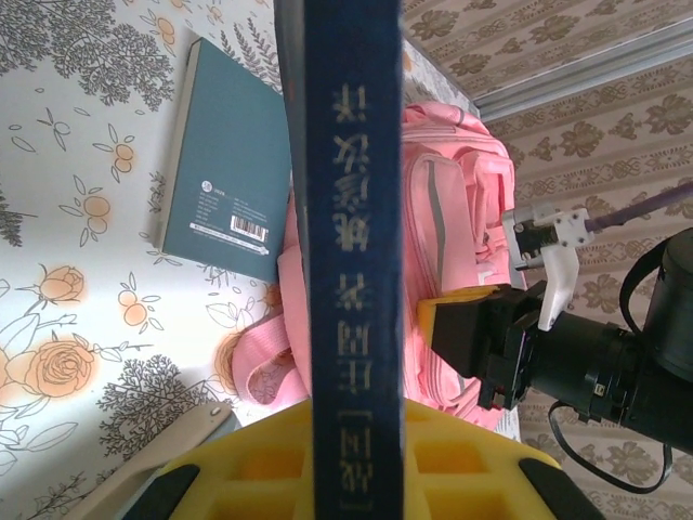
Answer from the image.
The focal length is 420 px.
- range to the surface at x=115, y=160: 9.2 inches
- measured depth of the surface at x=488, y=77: 30.7 inches
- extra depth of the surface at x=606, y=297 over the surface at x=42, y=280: 20.4 inches
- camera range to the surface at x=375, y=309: 2.0 inches
